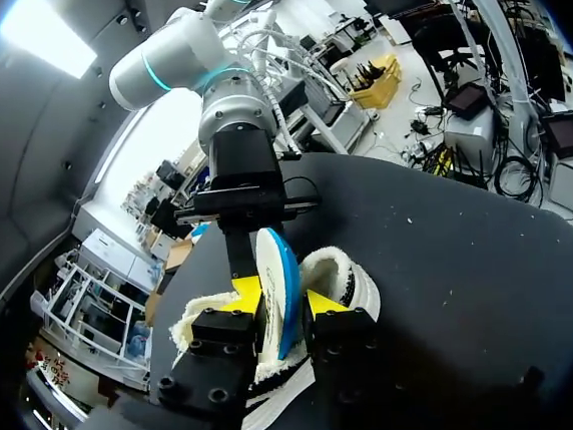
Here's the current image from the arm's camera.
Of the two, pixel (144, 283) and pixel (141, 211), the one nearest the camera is pixel (144, 283).
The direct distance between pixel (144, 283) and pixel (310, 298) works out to 4231 millimetres.
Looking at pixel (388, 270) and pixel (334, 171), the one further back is pixel (334, 171).
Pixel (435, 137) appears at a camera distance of 1080 millimetres.
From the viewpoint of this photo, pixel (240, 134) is 196 millimetres away.
